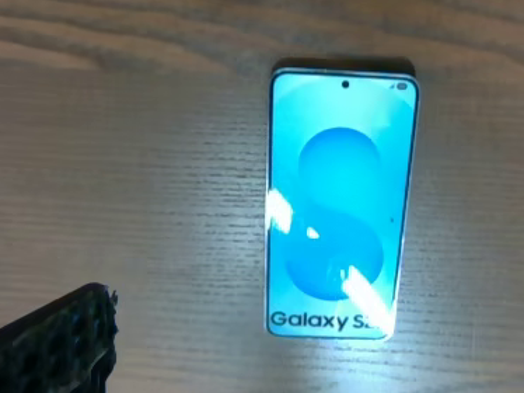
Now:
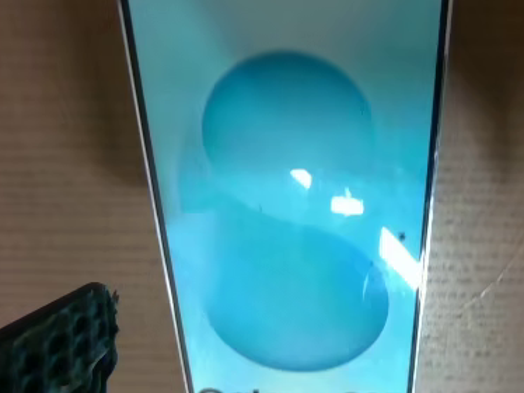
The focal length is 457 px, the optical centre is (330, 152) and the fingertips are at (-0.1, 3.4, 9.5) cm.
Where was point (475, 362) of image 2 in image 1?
[428, 301]
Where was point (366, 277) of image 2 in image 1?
[372, 242]
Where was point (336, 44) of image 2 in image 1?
[366, 125]
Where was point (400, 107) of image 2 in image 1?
[393, 156]
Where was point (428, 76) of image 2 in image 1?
[406, 143]
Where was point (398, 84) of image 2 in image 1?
[393, 146]
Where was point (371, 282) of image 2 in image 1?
[375, 246]
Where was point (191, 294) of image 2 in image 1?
[278, 251]
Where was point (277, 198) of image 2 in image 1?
[331, 197]
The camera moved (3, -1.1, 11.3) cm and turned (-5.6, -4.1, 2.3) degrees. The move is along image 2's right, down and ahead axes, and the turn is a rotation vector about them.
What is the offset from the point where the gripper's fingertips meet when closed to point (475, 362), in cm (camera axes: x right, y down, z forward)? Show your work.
Match in image 1: (428, 301)
Lens distortion: small
Corrected for the turn = (428, 301) rotated by (5.6, 4.1, -2.3) degrees = (465, 251)
Parallax in y = 251 - 362 = -111 px
Pixels from centre = 251 - 152 = 99 px
Depth = (focal length * move down - pixels from centre * move ahead) / parallax = (457 * (-1.1) - 99 * 11.3) / (-111) = (-502.7 - 1118.7) / (-111) = -1621.4 / (-111) = 14.6 cm
Right of the camera = (x - centre x) * depth / focal length = (475 - 330) * 14.6 / 457 = 4.6 cm
Down from the camera = (y - centre y) * depth / focal length = (362 - 152) * 14.6 / 457 = 6.7 cm
From the fingertips = (right, down, depth) - fingertips = (4.6, 6.7, 14.6) - (-0.1, 3.4, 9.5) = (4.7, 3.3, 5.1) cm
Is that point where the fingertips would close? no
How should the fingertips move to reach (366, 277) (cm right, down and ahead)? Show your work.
Match in image 1: (372, 242)
Lens distortion: small
Corrected for the turn = (372, 242) rotated by (5.6, 4.1, -2.3) degrees = (407, 195)
Parallax in y = 195 - 277 = -82 px
Pixels from centre = 195 - 152 = 43 px
Depth = (focal length * move down - pixels from centre * move ahead) / parallax = (457 * (-1.1) - 43 * 11.3) / (-82) = (-502.7 - 485.9) / (-82) = -988.6 / (-82) = 12.1 cm
Right of the camera = (x - centre x) * depth / focal length = (366 - 330) * 12.1 / 457 = 1.0 cm
Down from the camera = (y - centre y) * depth / focal length = (277 - 152) * 12.1 / 457 = 3.3 cm
From the fingertips = (right, down, depth) - fingertips = (1.0, 3.3, 12.1) - (-0.1, 3.4, 9.5) = (1.1, -0.1, 2.6) cm
Is that point where the fingertips would close? no
